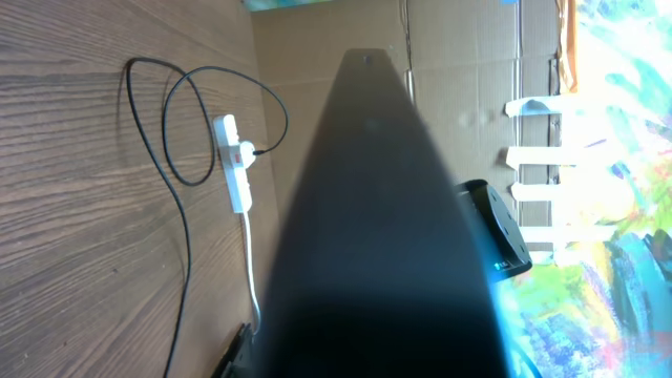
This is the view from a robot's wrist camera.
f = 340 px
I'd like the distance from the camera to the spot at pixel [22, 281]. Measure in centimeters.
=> 27.9
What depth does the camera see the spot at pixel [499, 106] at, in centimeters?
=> 98.2
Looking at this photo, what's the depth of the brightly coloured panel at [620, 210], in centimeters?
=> 102.1
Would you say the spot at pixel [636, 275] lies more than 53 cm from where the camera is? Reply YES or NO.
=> YES
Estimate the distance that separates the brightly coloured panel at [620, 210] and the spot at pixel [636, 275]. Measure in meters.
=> 0.227
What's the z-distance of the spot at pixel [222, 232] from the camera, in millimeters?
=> 662
